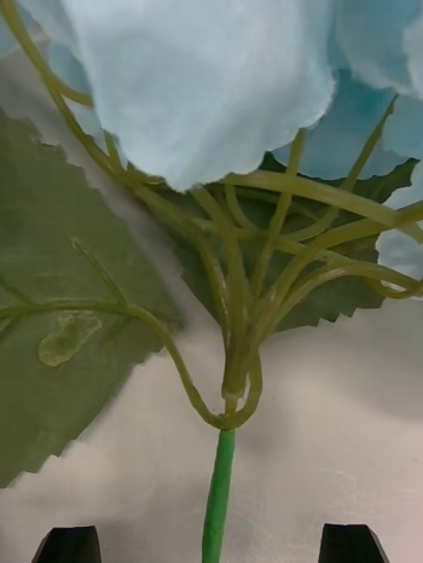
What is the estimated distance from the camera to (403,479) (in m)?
0.124

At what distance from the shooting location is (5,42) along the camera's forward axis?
99 millimetres

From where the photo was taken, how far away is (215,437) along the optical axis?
0.114m

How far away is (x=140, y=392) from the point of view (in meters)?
0.110

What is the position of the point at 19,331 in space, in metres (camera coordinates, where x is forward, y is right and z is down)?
(0.103, -0.042, 0.011)

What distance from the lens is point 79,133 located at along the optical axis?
103 millimetres

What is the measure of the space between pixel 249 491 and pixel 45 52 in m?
0.110

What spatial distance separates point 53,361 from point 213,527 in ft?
0.178

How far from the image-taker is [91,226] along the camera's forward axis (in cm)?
10.5

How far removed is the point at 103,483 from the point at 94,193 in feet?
0.223

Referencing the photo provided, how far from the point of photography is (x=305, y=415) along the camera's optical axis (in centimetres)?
11.8

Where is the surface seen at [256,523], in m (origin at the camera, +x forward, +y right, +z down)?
(0.118, 0.012, 0.062)

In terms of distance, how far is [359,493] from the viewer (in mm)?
122

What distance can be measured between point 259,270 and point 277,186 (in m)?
0.019

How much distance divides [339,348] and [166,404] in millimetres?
44

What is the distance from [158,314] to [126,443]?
0.105ft

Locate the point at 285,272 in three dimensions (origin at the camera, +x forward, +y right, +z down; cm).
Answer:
(11.0, 1.7, -0.2)

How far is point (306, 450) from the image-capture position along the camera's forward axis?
11.8 cm
